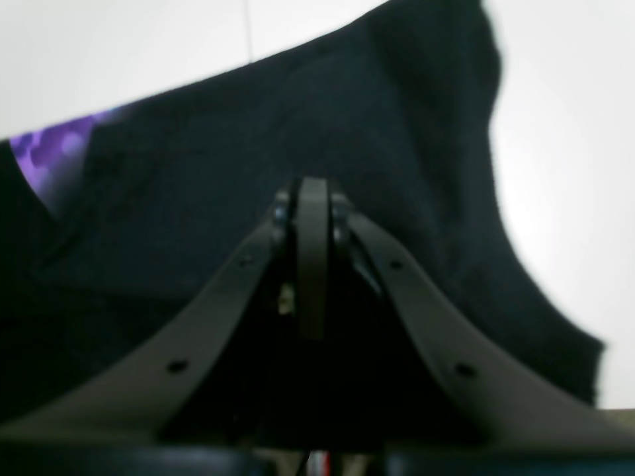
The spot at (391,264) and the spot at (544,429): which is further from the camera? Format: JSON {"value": "spot at (391,264)"}
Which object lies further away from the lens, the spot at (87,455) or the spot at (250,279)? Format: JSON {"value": "spot at (250,279)"}
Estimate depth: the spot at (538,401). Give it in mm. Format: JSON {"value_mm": 51}
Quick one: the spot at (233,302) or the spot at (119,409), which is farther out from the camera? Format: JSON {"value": "spot at (233,302)"}
